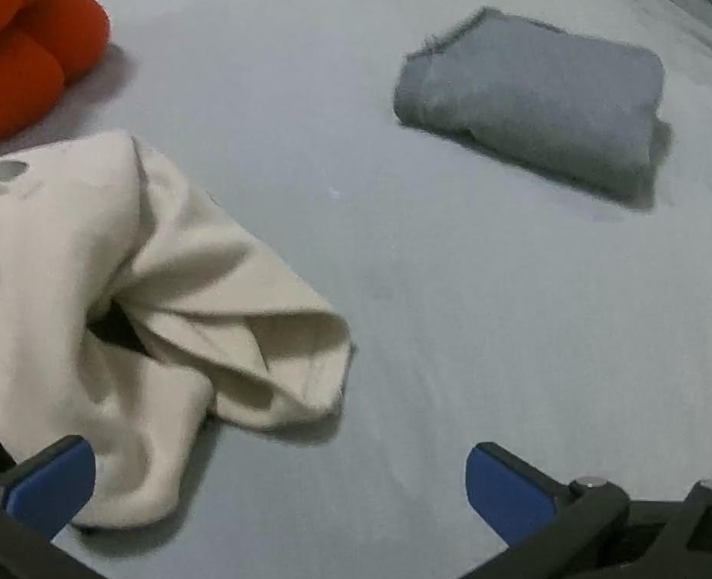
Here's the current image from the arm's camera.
Need depth of the folded grey garment @ (538, 104) from the camera.
A. 37 cm
B. 21 cm
-> A
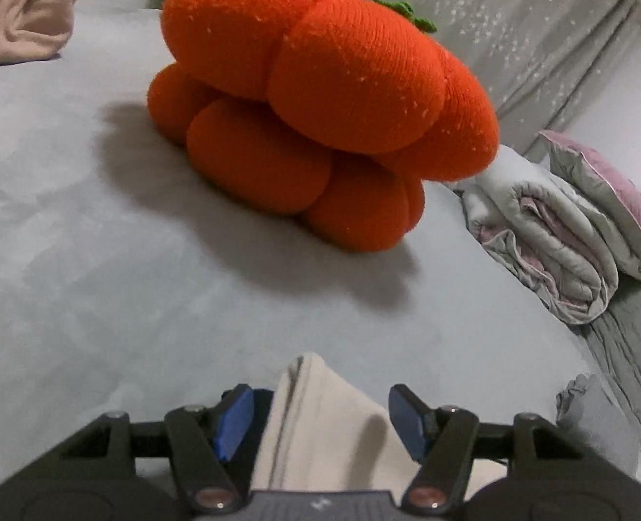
Need depth of the point at (216, 8) from the camera.
A. 5 cm
B. 19 cm
C. 10 cm
D. 37 cm
-> B
